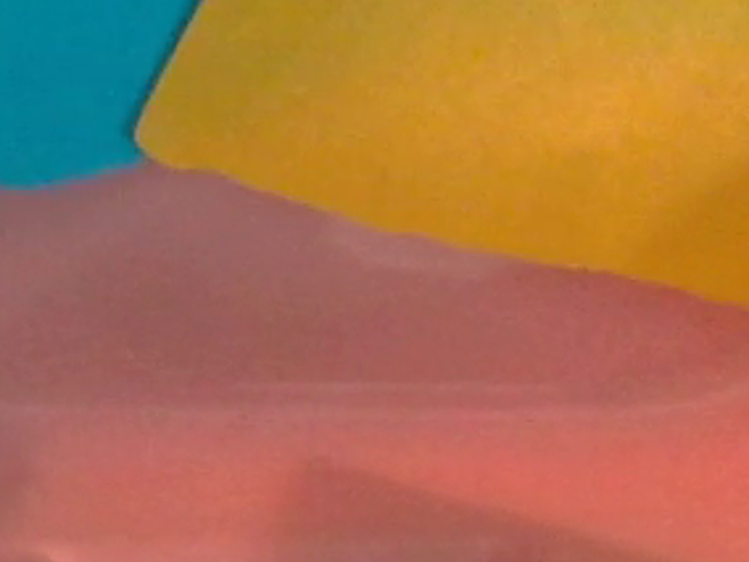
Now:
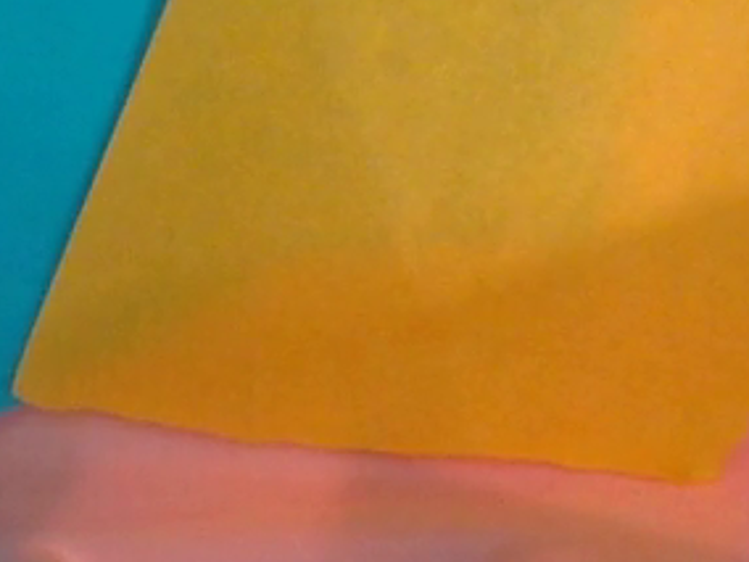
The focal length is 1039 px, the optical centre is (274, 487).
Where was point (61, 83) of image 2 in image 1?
out of view
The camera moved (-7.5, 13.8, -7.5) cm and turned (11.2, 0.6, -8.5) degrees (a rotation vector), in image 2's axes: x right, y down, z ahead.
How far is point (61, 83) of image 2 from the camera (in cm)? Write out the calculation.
Match in image 1: out of view, so can't triangulate
Depth ≈ 7.4 cm
